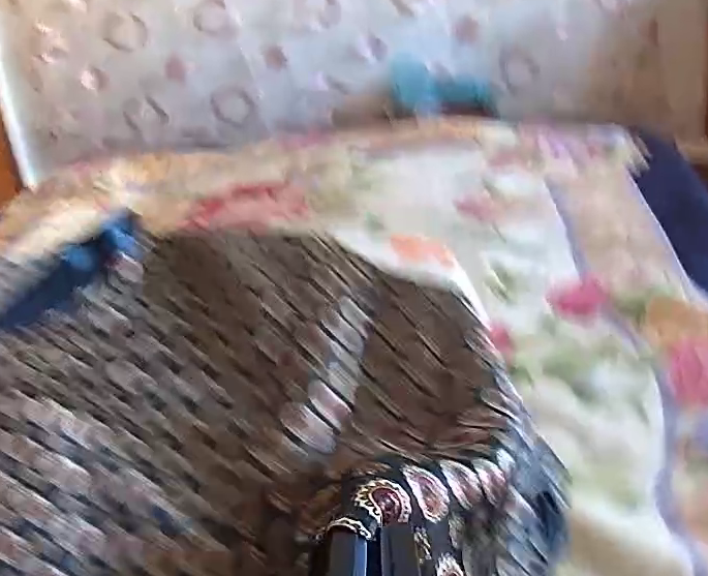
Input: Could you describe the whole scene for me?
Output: The view is blurred by motion and shows a bed with a pale floral covering. A dark patterned cloth is in the foreground by the gripper, with some blue material at the left. Behind the bed is a light surface decorated with rings and dots, and a small teal item lies near it.
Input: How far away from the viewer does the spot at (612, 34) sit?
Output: 1.76 m
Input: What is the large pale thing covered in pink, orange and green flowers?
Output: A floral bed covering
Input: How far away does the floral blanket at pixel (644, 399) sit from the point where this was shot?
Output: 0.63 m
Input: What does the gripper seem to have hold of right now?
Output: A dark patterned cloth
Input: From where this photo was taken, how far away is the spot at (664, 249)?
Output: 0.89 m
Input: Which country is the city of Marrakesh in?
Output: Marrakesh is in Morocco.
